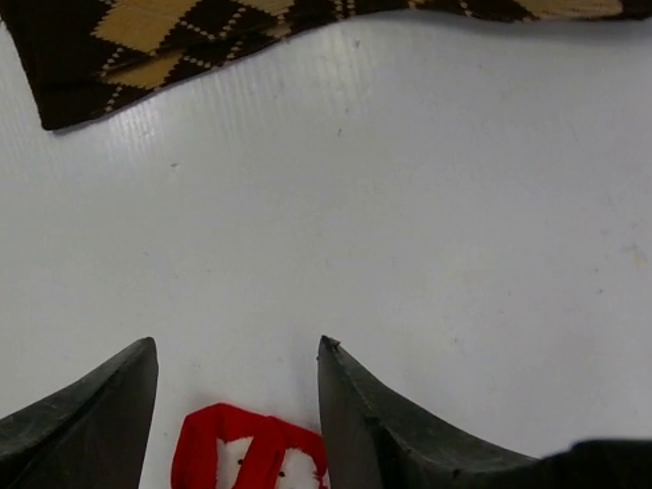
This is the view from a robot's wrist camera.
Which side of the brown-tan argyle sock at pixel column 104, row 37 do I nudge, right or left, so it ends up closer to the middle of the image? Left.
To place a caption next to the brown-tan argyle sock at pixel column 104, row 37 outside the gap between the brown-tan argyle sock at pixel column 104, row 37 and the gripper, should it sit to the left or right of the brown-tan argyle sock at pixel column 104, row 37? Left.
